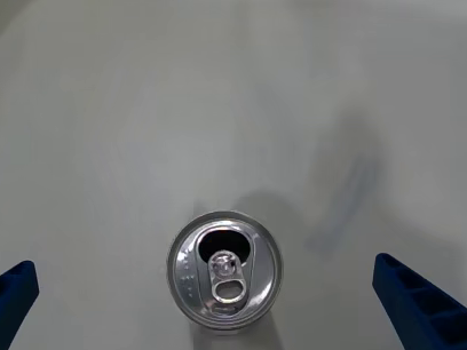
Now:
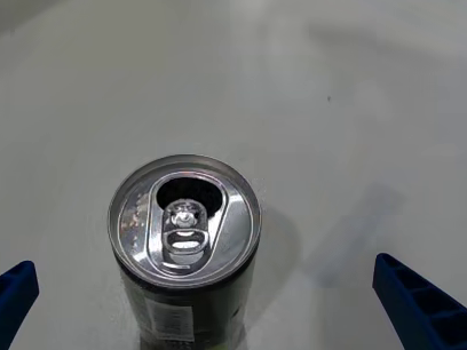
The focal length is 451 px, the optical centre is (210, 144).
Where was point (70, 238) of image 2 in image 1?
[111, 244]
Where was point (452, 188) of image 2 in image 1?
[427, 149]
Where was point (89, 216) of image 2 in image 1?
[122, 222]
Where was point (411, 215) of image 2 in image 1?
[393, 181]
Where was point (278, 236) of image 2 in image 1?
[284, 216]
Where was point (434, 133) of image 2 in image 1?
[410, 95]
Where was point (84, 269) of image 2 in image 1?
[129, 270]
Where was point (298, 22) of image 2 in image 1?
out of view
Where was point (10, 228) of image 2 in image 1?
[58, 243]
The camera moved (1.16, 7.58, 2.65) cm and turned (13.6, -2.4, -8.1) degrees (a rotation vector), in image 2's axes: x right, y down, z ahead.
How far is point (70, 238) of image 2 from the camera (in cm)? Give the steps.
Match in image 1: (111, 244)
Lens distortion: small
Without the rotation = (111, 244) rotated by (-13.6, 2.4, 8.1) degrees = (101, 348)
Disparity in y = 348 − 238 = 110 px
Pixels from centre = 348 − 144 = 204 px
Depth = (focal length × move down − pixels from centre × move ahead) / disparity = (451 × 7.58 − 204 × 2.65) / 110 = (3418.58 − 540.6) / 110 = 2877.98 / 110 = 26.2 cm
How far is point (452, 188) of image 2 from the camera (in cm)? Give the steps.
Match in image 1: (427, 149)
Lens distortion: small
Without the rotation = (427, 149) rotated by (-13.6, 2.4, 8.1) degrees = (449, 294)
Disparity in y = 294 − 188 = 106 px
Pixels from centre = 294 − 144 = 150 px
Depth = (focal length × move down − pixels from centre × move ahead) / disparity = (451 × 7.58 − 150 × 2.65) / 106 = (3418.58 − 397.5) / 106 = 3021.08 / 106 = 28.5 cm
